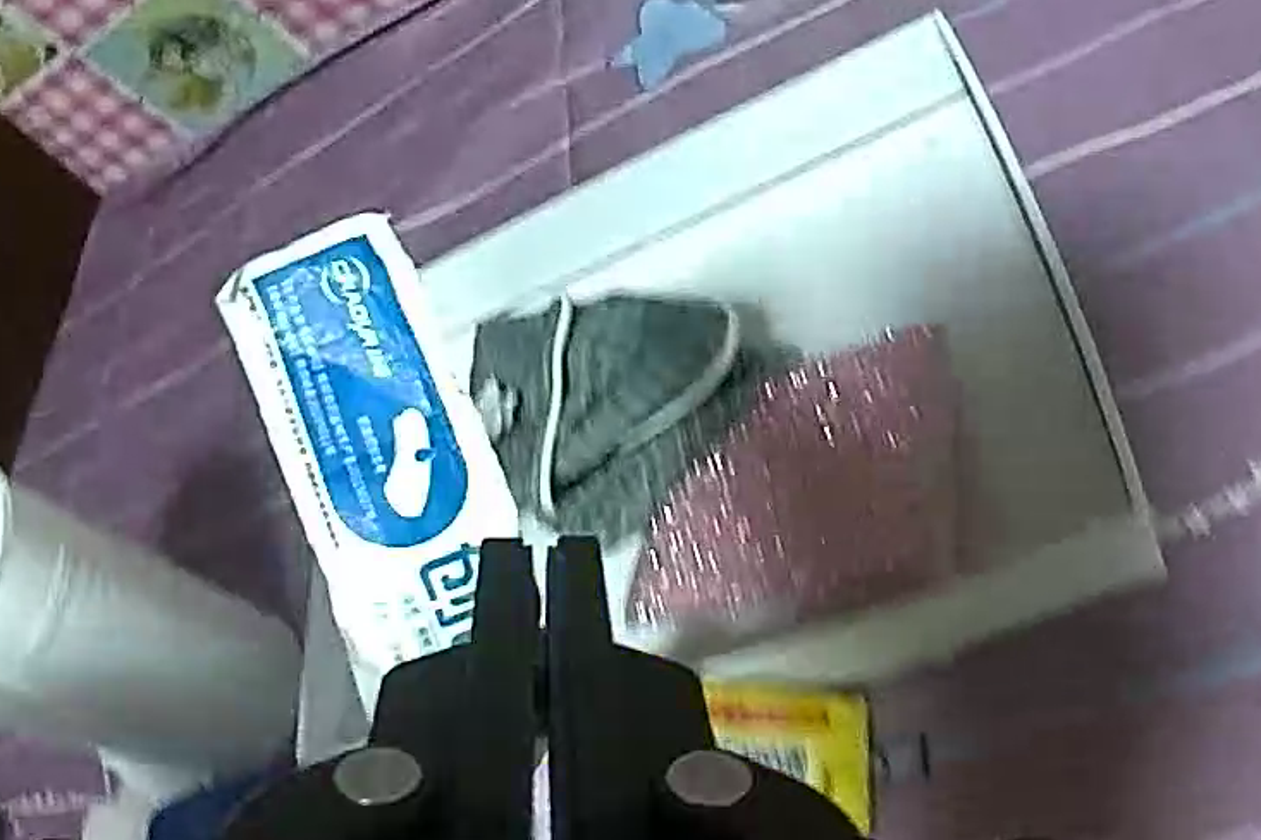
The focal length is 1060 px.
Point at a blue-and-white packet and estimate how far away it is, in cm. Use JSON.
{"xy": [369, 424], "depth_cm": 13.5}
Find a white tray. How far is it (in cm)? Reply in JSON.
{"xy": [1021, 267], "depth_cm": 30.4}
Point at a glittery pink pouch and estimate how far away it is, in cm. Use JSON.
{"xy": [799, 491], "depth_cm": 28.9}
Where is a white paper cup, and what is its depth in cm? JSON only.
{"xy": [90, 611], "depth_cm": 33.6}
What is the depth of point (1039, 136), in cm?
32.6
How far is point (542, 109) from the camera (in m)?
0.519
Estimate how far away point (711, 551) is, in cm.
29.7
